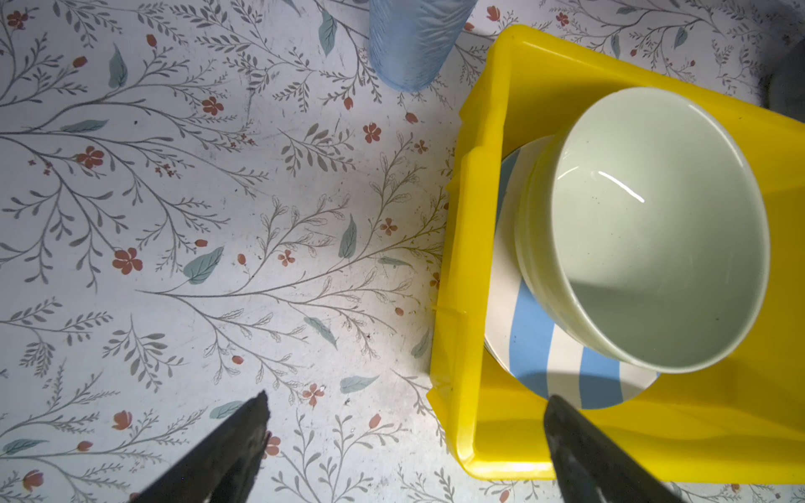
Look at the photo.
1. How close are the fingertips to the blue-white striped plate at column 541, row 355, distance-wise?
159 mm
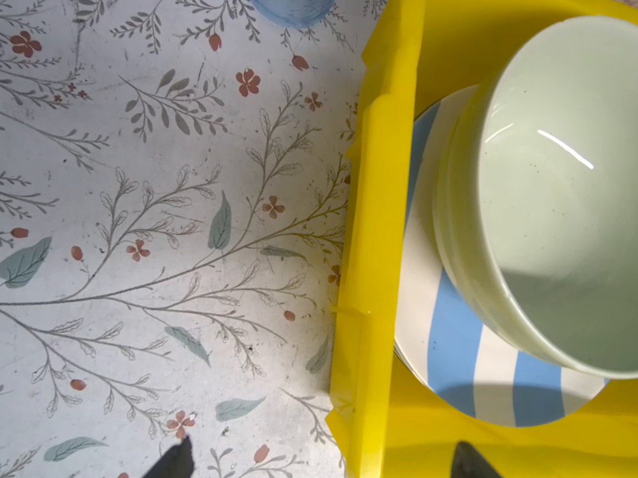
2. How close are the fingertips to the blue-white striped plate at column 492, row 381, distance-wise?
163 mm
